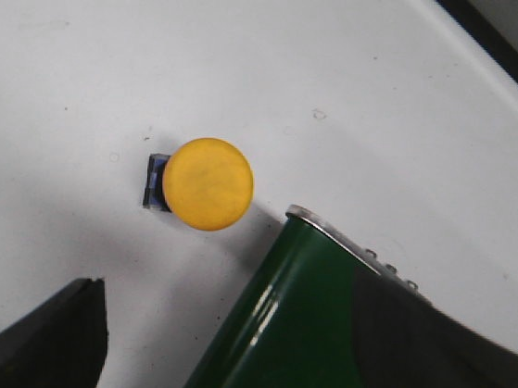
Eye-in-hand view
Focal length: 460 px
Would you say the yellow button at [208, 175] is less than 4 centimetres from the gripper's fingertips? no
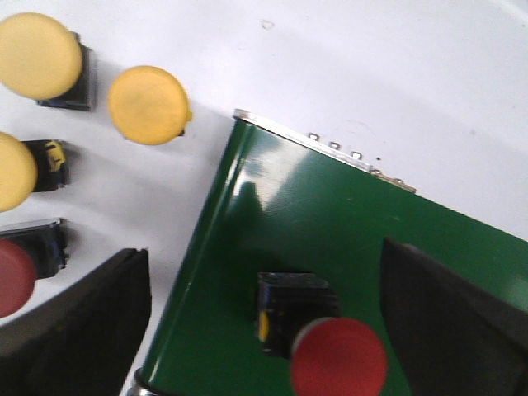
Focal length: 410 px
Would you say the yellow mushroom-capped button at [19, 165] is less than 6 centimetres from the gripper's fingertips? no
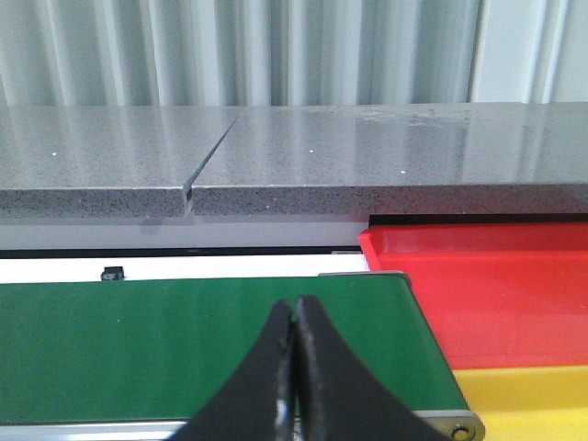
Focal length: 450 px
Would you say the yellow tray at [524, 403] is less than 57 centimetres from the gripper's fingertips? yes
